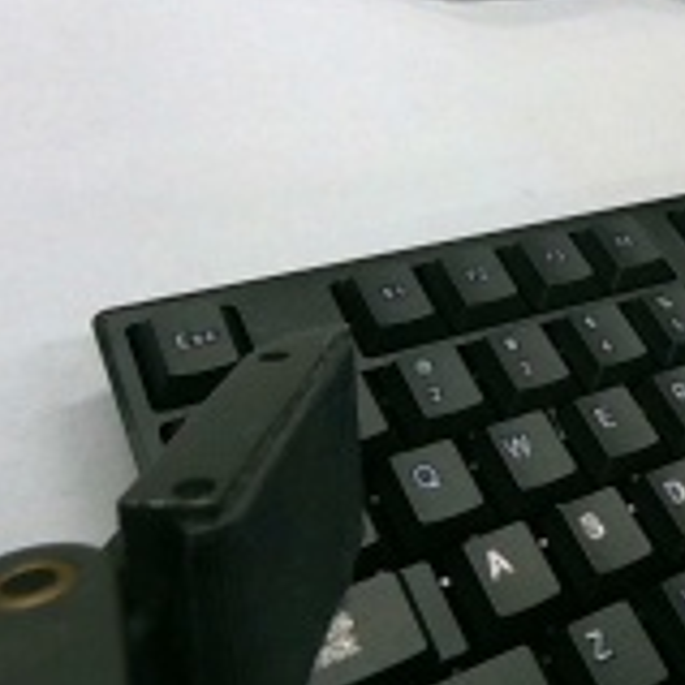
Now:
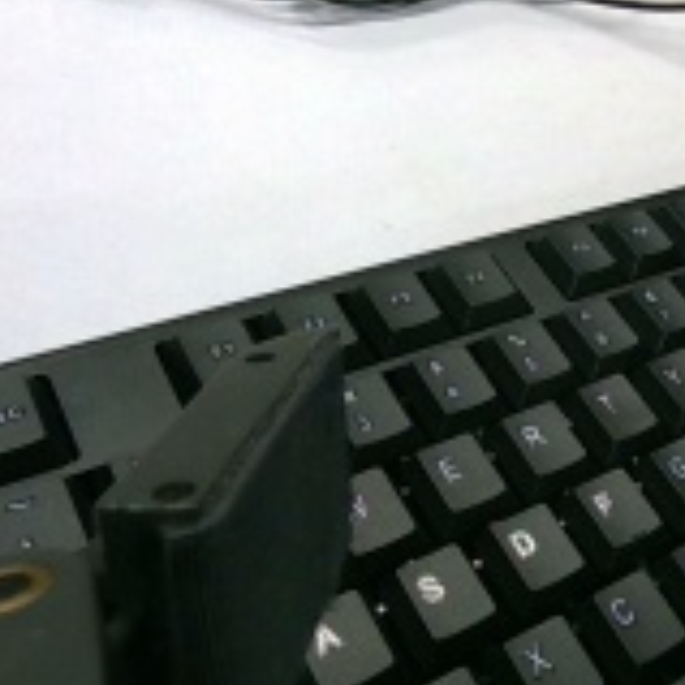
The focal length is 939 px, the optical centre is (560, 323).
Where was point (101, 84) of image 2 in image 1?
[260, 45]
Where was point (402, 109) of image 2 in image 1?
[538, 83]
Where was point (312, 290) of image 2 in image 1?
[472, 244]
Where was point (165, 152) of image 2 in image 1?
[321, 112]
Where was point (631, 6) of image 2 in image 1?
out of view
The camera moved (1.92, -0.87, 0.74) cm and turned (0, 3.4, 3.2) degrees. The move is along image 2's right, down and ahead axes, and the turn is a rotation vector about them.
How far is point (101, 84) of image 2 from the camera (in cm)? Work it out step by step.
In image 1: (260, 45)
Lens distortion: small
Without the rotation = (260, 45) rotated by (0, -3.4, -3.2) degrees = (182, 58)
Shift in x = 182 - 101 = 81 px
Pixels from centre = 182 - 560 = -378 px
Depth = (focal length * move right - pixels from centre * move ahead) / shift = (939 * 1.92 - (-378) * 0.74) / 81 = (1802.88 - (-279.72)) / 81 = 2082.6 / 81 = 25.7 cm
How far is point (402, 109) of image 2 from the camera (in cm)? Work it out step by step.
In image 1: (538, 83)
Lens distortion: small
Without the rotation = (538, 83) rotated by (0, -3.4, -3.2) degrees = (469, 85)
Shift in x = 469 - 402 = 67 px
Pixels from centre = 469 - 560 = -91 px
Depth = (focal length * move right - pixels from centre * move ahead) / shift = (939 * 1.92 - (-91) * 0.74) / 67 = (1802.88 - (-67.34)) / 67 = 1870.22 / 67 = 27.9 cm
